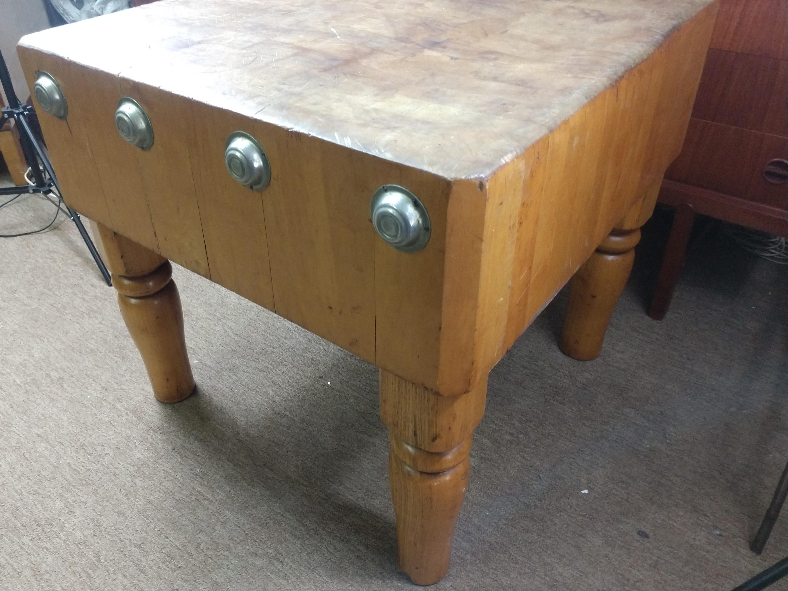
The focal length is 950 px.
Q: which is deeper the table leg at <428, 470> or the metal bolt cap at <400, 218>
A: The table leg.
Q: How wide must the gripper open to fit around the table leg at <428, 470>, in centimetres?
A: Around 13.7cm.
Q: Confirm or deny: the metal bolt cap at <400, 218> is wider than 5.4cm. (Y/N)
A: Y.
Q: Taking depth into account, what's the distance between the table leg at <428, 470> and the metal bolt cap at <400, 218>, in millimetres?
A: Around 553mm.
